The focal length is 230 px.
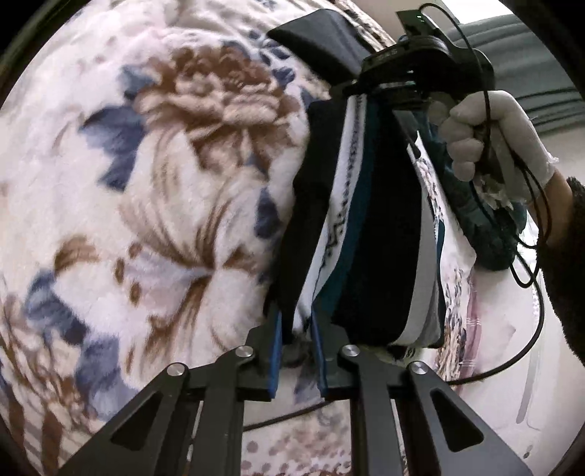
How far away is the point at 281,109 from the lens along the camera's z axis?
17.1cm

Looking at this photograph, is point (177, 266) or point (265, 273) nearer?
point (177, 266)

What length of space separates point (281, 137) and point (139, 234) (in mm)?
129

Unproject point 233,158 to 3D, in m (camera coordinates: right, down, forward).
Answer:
(-0.040, -0.059, 0.135)

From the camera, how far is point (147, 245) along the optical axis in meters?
0.096

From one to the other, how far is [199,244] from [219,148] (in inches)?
2.50

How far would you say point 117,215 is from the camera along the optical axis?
0.087 meters

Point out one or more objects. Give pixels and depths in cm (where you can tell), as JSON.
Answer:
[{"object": "small garment", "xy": [365, 234]}, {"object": "dark slab", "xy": [322, 44]}, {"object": "floral blanket", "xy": [153, 204], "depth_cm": 10.0}]

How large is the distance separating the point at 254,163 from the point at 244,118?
1.56 inches

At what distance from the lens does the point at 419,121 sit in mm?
439

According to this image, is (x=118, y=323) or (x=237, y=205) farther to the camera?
(x=237, y=205)

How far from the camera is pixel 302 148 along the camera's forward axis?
17.9cm

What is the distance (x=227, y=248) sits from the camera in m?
0.124

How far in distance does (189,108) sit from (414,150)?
0.327 metres

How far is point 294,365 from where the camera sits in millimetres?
142

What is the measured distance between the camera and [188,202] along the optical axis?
4.44 inches

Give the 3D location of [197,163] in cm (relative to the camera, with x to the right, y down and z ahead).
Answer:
(-5.8, -5.1, 11.8)

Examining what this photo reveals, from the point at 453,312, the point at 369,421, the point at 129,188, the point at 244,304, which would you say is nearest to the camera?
the point at 369,421
